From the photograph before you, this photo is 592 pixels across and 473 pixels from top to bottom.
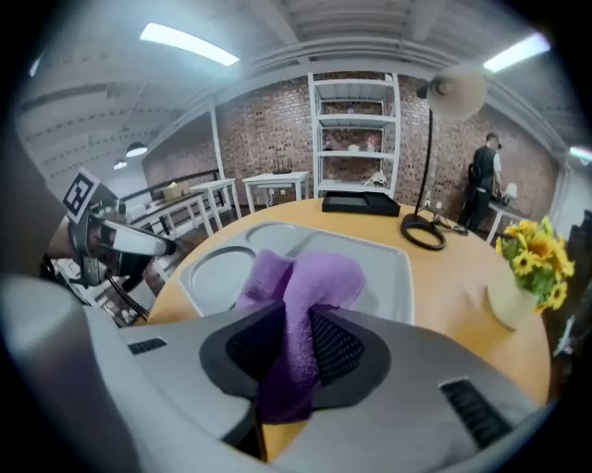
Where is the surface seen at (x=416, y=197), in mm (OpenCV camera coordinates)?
(1980, -590, 1824)

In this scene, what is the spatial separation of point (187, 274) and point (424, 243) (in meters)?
0.484

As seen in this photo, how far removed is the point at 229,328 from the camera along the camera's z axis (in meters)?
0.060

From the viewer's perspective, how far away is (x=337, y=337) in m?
0.067

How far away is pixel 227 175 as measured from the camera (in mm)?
2877

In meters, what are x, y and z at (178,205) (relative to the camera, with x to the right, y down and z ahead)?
(-1.178, -0.280, 1.154)

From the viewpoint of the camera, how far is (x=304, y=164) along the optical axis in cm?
225.9

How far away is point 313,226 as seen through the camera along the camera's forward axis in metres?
0.413

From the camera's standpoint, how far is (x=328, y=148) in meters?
1.523

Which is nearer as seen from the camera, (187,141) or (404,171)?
(404,171)

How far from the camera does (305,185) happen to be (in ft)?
7.015

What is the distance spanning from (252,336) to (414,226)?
51.7 centimetres

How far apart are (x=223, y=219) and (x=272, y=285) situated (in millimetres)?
2862

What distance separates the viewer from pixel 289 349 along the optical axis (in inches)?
3.49

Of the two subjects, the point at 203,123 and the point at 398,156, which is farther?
the point at 203,123

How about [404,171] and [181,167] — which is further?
[181,167]

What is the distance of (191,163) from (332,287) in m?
4.338
